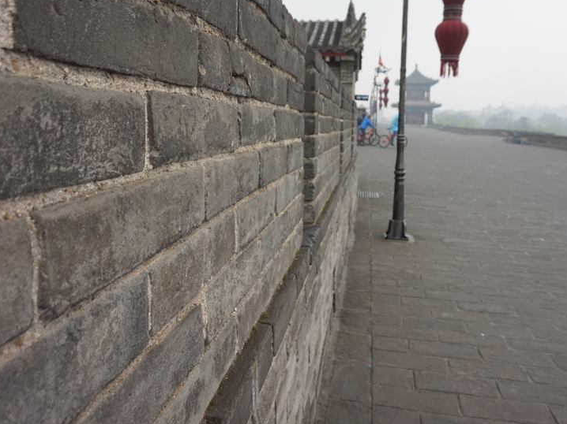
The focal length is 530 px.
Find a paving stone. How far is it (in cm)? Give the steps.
Location: (505, 410)
Edges: (460, 403), (552, 417)
Size in pixels = √((552 - 460)² + (417 - 403)²) = 93 px
Physical size ≈ 44.6 cm
Depth = focal length × physical size / size in pixels = 530 × 44.6 / 93 = 254.2 cm
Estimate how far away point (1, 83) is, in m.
1.054
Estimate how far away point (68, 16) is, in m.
1.119
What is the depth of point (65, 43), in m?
1.118
